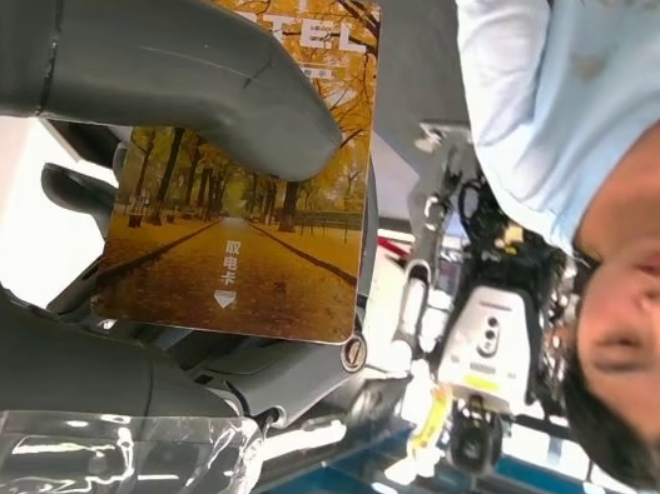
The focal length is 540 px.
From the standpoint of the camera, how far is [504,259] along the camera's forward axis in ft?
5.973

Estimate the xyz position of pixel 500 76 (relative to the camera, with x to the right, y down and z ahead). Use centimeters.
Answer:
(19.8, -19.8, 62.7)

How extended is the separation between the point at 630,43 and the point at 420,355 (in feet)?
4.612

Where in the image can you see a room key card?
[246, 168]

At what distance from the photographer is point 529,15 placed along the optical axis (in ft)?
1.969

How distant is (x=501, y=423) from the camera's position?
174.7cm

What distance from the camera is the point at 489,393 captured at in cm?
166.9

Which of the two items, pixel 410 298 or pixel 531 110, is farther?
pixel 410 298

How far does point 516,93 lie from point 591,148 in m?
0.104

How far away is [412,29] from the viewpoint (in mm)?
2348

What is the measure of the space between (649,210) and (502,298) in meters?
1.170

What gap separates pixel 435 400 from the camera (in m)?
1.764

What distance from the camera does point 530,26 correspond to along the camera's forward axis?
60.4 cm

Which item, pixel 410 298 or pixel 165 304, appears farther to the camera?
pixel 410 298

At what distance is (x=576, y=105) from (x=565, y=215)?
12.6cm

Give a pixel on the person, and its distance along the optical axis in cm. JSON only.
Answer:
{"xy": [654, 116], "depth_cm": 57.3}

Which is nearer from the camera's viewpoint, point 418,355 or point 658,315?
point 658,315

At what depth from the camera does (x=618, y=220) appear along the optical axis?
0.586 metres

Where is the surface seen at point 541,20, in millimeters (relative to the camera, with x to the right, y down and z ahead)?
(240, -257, 609)
